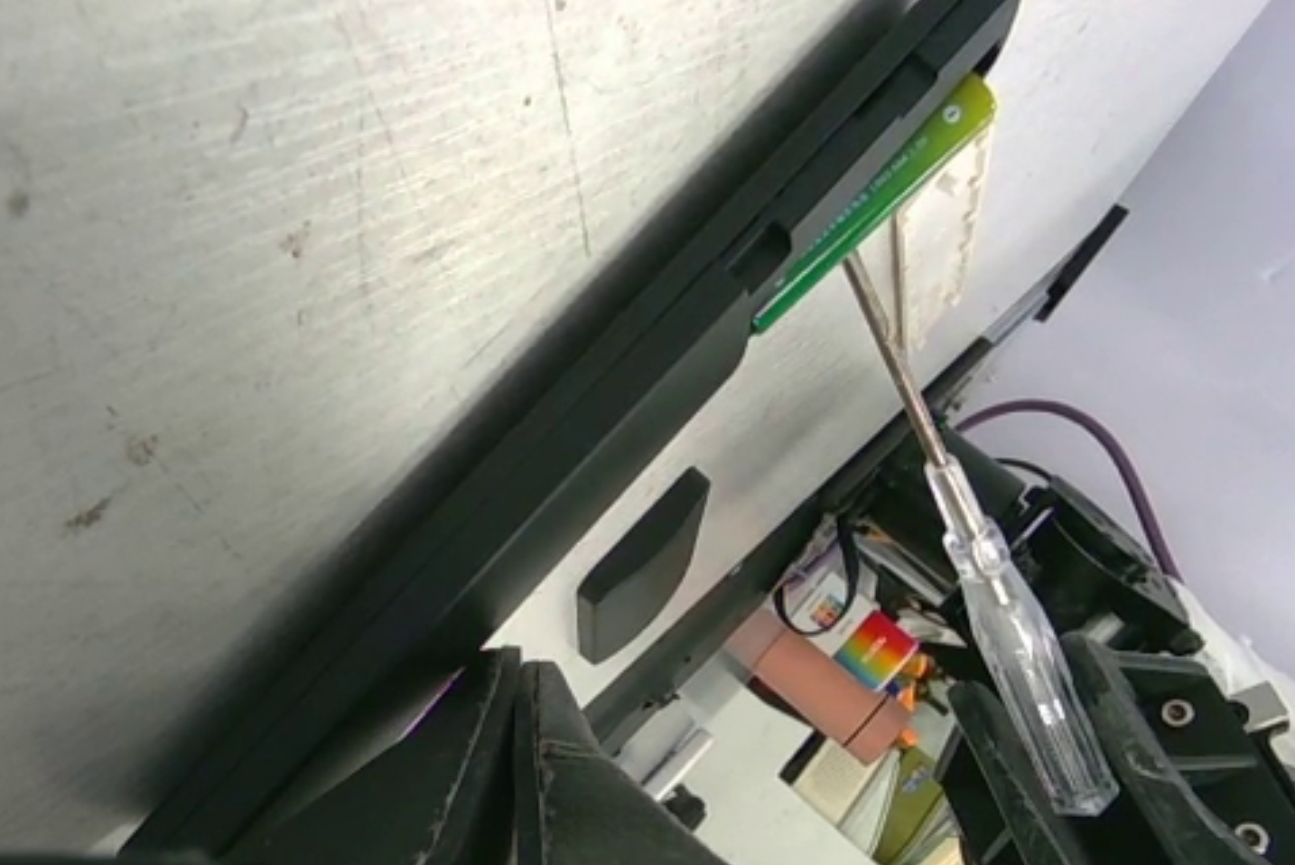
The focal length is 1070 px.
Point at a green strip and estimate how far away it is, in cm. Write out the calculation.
Location: (968, 109)
Edge pixels: (754, 324), (988, 91)
Size in pixels = √((988 − 754)² + (324 − 91)²) = 330 px
True size ≈ 4.2 cm
Depth = focal length × true size ÷ size in pixels = 1070 × 4.2 ÷ 330 = 13.6 cm
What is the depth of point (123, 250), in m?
0.065
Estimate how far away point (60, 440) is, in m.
0.072
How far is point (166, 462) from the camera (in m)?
0.083
